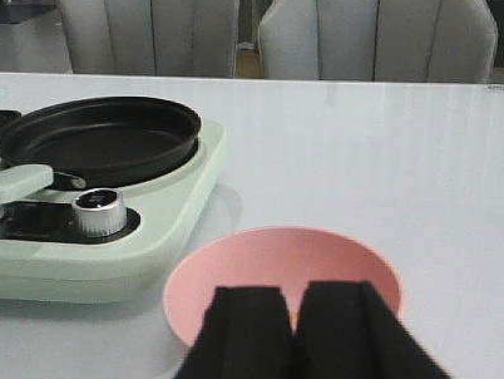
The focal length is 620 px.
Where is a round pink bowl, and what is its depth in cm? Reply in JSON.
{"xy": [285, 257], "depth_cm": 39.1}
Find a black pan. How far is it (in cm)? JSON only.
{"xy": [100, 142], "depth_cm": 54.6}
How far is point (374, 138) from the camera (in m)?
0.70
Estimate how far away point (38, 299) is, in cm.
38.9
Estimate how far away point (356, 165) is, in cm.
63.3
